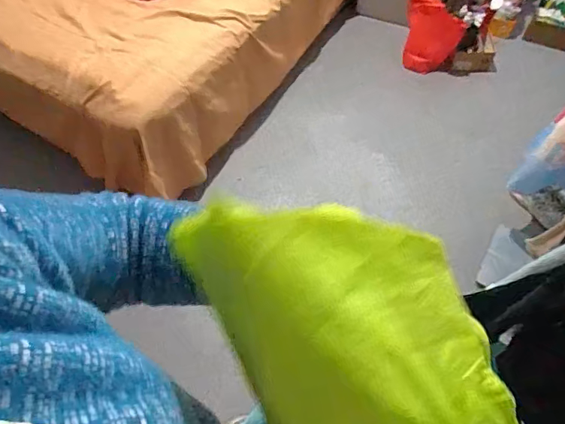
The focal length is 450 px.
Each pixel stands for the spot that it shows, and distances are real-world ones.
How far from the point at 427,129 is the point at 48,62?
4.623 ft

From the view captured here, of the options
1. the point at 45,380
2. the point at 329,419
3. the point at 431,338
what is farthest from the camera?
the point at 431,338

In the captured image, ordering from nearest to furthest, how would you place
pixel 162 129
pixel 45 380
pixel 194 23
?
pixel 45 380 < pixel 162 129 < pixel 194 23

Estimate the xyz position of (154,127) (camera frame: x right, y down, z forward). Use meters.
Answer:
(-0.375, -0.249, 1.261)

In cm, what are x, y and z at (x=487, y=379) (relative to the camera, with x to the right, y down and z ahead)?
(11.3, 9.2, 27.5)

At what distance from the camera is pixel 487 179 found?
174.1 centimetres

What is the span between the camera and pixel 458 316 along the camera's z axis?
0.949 feet

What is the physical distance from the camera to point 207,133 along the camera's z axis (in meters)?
1.513

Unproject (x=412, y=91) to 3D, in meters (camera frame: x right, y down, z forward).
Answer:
(0.526, -0.502, 1.879)

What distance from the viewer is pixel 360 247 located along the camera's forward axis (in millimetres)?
282

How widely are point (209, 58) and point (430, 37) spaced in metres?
1.058

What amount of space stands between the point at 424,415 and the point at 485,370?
56 mm

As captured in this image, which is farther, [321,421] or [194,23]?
[194,23]

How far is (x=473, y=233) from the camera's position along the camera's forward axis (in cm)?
161.8

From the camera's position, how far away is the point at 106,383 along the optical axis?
244mm

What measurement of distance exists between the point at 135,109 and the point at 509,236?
1.263 m

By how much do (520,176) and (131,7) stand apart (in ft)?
4.459

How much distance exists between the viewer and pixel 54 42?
1.425 m

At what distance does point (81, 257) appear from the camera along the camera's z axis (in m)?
0.340

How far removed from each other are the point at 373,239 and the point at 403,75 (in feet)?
5.925

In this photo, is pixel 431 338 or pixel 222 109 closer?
pixel 431 338

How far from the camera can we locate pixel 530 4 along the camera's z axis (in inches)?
77.36
